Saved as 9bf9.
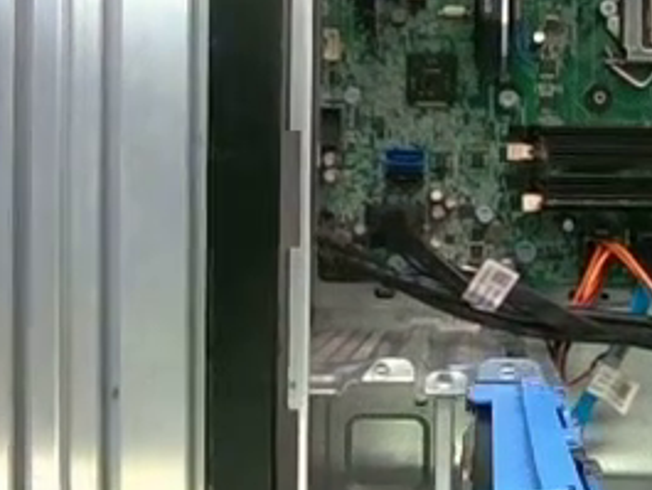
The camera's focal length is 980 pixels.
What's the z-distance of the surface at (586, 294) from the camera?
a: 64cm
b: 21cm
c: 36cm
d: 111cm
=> c
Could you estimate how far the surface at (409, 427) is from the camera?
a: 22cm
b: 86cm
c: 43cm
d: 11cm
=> c
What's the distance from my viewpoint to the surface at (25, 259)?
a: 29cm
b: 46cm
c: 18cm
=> b
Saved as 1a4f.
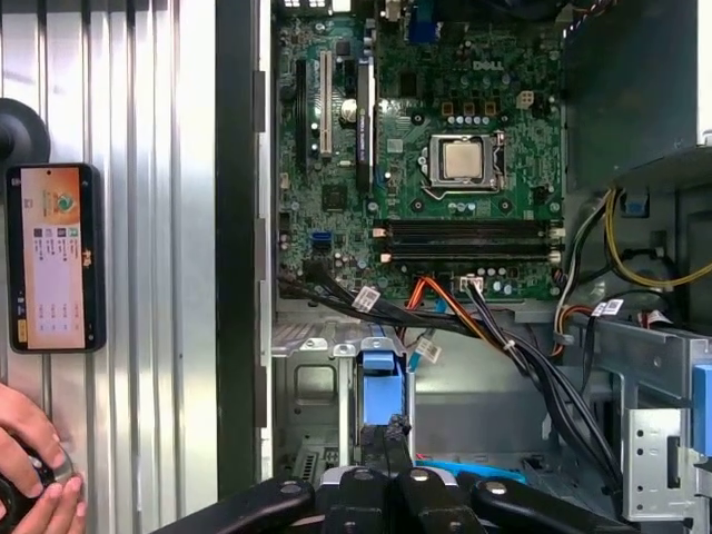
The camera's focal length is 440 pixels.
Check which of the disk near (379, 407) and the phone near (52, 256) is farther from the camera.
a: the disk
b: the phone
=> b
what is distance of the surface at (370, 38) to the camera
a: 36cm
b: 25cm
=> a
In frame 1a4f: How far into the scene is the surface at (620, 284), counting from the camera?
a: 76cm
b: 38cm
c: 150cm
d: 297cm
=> b
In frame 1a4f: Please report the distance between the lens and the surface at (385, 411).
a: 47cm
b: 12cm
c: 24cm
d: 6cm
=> c
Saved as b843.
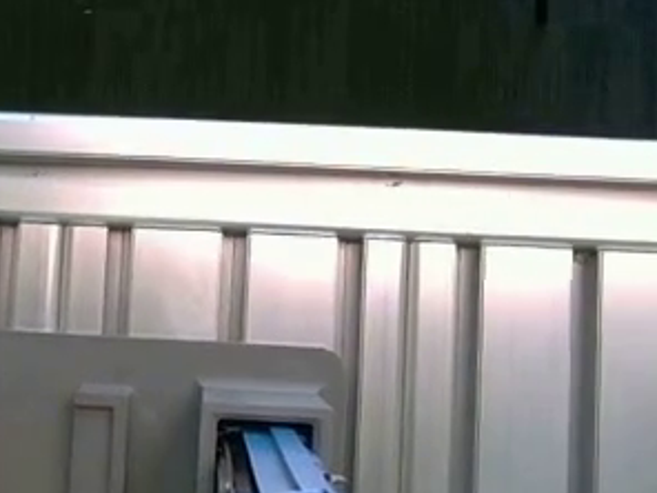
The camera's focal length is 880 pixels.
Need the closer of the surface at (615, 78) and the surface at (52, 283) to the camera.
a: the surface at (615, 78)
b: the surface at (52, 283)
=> b
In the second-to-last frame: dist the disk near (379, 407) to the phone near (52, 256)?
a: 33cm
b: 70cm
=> a
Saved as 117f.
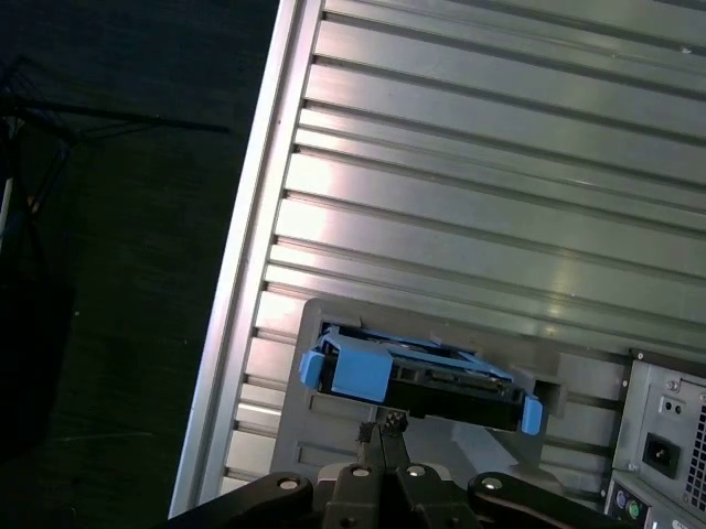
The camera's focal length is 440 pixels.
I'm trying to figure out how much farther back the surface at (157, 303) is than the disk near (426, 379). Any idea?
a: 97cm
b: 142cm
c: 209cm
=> a
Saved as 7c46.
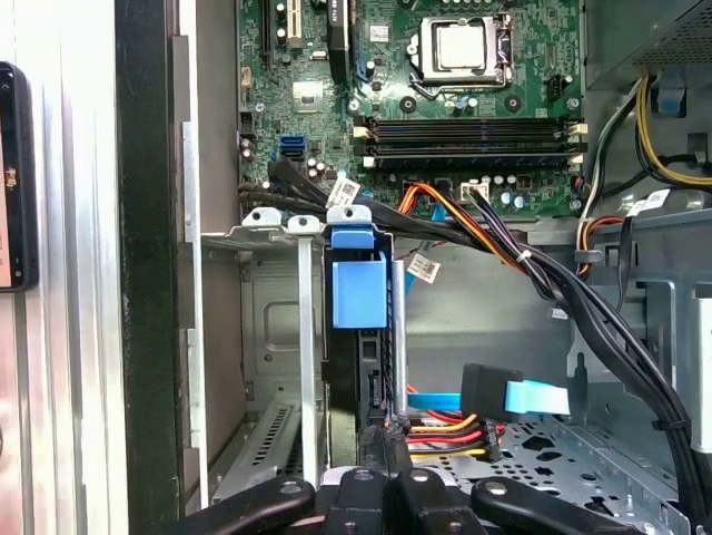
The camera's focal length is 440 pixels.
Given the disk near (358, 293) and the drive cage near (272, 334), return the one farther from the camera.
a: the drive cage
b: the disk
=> a
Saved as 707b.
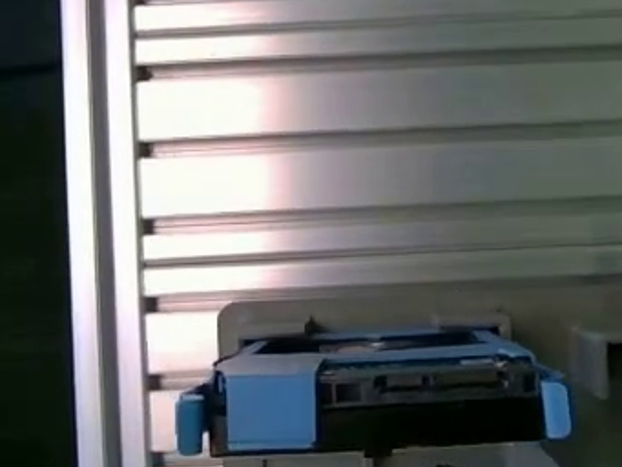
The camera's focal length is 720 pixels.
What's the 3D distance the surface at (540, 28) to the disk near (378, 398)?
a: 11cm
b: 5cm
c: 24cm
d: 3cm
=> c
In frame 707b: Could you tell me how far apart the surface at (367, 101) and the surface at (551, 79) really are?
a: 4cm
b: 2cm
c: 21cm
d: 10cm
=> d
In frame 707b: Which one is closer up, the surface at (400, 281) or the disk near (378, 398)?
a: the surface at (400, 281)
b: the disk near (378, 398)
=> b
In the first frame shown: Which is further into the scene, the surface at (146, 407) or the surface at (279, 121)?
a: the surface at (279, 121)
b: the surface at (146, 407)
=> b
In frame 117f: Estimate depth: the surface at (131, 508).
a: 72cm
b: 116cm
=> b
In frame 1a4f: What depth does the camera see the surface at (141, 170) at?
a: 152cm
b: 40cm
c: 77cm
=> b
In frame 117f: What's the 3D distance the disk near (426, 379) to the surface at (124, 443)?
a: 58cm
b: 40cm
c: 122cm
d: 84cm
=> c
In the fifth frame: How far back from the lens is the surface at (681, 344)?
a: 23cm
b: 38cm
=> a
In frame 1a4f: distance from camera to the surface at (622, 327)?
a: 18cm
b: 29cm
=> b
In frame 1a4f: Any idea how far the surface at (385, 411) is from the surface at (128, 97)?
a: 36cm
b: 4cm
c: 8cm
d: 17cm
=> a
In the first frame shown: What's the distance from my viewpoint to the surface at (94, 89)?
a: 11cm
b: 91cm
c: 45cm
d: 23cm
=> c
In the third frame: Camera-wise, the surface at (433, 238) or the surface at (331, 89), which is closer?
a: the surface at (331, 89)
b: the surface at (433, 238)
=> b
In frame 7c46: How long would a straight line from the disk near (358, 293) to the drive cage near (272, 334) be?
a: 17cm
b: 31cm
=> a
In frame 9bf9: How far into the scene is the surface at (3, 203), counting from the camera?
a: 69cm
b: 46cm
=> b
